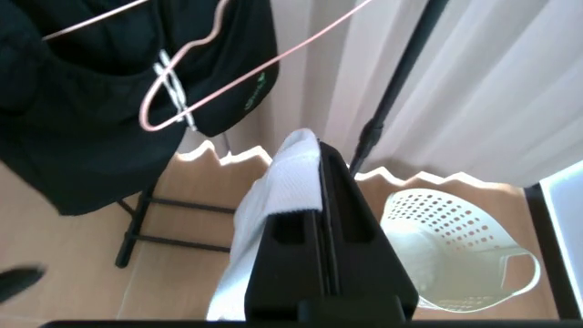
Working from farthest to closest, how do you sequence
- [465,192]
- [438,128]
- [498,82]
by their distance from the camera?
[465,192]
[438,128]
[498,82]

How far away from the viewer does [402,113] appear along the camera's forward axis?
1034 millimetres

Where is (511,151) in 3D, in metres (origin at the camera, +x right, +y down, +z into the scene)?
(0.868, -0.044, 1.149)

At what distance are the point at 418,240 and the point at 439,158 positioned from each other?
36.1 centimetres

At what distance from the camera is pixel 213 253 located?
3.983 feet

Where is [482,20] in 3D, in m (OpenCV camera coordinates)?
(0.465, -0.344, 0.709)

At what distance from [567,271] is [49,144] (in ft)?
5.54

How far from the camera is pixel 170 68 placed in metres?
0.45

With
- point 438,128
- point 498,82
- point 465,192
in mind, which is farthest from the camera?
point 465,192

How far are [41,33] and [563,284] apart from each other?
173.0 centimetres

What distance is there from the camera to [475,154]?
119.2 centimetres

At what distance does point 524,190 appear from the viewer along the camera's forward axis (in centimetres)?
140.3

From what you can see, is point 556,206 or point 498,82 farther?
point 556,206

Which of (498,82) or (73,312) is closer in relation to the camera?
(498,82)

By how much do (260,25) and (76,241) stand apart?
3.980 ft

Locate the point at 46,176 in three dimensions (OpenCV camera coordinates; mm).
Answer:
(-410, 23, 494)

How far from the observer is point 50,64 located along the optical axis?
0.35 meters

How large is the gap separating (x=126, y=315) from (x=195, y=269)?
284 mm

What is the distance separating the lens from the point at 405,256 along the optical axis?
1227 millimetres

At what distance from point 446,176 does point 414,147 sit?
30.5 cm

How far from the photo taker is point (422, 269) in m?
1.21

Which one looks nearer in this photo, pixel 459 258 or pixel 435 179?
pixel 459 258

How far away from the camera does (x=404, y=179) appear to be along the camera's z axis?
141.9 cm
